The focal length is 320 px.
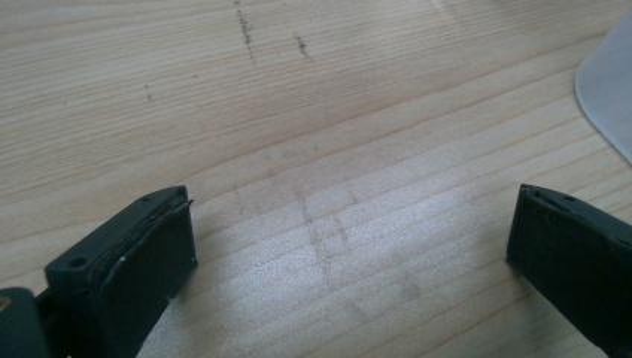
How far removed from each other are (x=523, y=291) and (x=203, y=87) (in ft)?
0.426

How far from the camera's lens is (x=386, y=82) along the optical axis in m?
0.128

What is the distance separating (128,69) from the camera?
13.0 cm

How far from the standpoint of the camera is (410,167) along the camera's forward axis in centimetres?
11.2

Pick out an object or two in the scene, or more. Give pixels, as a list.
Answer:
- clear plastic box (607,90)

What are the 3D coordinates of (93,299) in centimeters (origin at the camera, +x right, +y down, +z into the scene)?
(-3.7, 2.0, 5.3)

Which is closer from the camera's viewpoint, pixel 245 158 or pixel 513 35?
pixel 245 158

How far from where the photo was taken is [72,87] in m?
0.126

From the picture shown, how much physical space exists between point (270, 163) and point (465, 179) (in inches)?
2.64

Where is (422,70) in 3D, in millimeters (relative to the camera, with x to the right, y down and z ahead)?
(44, -44, 131)

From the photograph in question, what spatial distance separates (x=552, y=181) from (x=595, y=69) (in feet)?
0.181

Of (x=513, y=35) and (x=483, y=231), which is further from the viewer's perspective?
(x=513, y=35)

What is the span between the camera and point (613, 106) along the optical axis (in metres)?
0.118

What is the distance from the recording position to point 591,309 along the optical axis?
0.220 ft

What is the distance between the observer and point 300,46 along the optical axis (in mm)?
136

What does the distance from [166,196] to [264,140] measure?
4.7 cm

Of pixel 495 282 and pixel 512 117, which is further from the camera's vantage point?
pixel 512 117

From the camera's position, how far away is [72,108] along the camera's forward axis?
0.399ft
